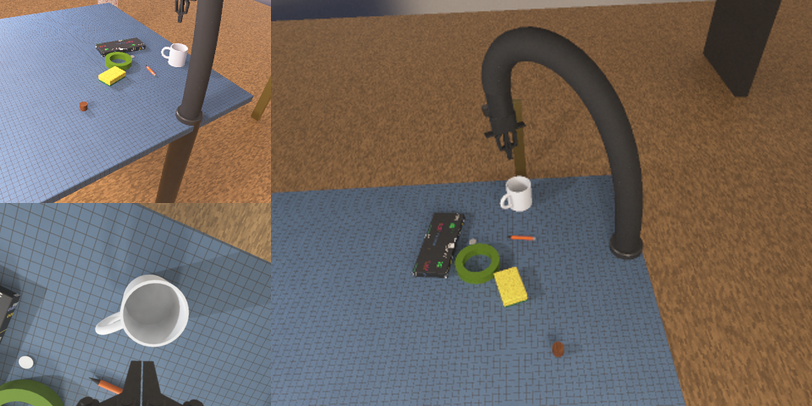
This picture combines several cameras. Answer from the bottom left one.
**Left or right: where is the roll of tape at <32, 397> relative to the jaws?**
left

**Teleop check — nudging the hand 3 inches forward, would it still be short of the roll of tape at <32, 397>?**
Yes

